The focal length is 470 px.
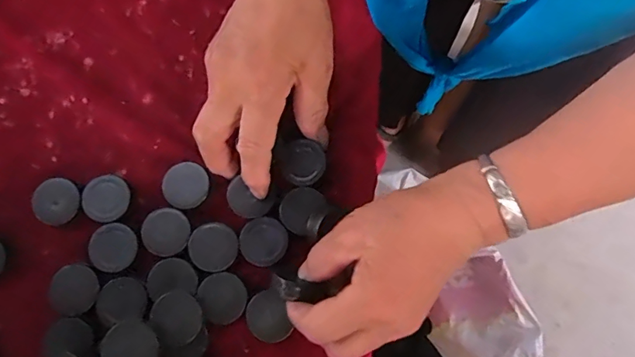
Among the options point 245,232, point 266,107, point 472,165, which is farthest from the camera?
point 245,232

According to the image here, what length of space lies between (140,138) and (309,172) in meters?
0.125

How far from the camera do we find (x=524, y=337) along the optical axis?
655 millimetres

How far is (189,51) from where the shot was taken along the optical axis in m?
0.361

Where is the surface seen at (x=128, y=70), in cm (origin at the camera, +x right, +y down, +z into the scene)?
(-14.3, -8.2, 35.6)

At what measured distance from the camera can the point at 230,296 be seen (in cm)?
31.0

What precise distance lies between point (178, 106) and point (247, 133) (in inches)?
3.36

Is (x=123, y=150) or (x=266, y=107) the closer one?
(x=266, y=107)

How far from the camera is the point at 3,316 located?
30.9 centimetres

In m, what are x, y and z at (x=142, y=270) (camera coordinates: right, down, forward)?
(-0.116, 0.061, 0.311)

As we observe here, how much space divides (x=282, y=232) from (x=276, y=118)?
7.9 cm

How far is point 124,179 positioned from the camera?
12.88 inches

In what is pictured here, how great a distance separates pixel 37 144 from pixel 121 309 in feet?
0.459

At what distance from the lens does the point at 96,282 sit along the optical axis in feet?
1.013

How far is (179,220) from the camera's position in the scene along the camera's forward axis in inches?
12.52

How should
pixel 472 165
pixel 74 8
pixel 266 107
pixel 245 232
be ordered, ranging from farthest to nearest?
pixel 74 8
pixel 245 232
pixel 266 107
pixel 472 165

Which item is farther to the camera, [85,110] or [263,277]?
[85,110]

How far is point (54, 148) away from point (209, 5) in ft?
0.519

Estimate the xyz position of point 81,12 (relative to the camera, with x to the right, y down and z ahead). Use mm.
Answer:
(-185, -130, 368)

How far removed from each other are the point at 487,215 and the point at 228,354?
18.8cm

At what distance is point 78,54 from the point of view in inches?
14.09

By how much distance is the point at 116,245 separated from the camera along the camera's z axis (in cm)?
31.5
